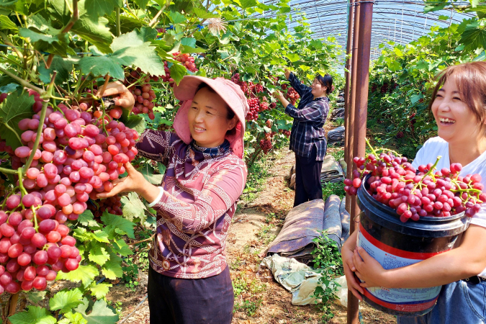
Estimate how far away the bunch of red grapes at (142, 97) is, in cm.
131.4
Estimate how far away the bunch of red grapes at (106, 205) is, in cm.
133.1
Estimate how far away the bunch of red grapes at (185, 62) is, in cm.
151.6
